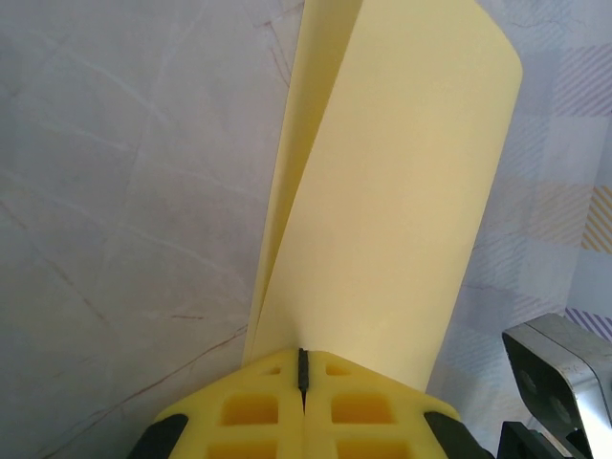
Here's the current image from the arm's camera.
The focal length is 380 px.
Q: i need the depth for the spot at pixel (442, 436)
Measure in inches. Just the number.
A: 2.2
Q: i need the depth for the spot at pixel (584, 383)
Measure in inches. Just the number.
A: 4.9
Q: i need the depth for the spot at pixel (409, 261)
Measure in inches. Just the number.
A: 5.1
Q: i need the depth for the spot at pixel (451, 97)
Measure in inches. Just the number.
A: 5.0
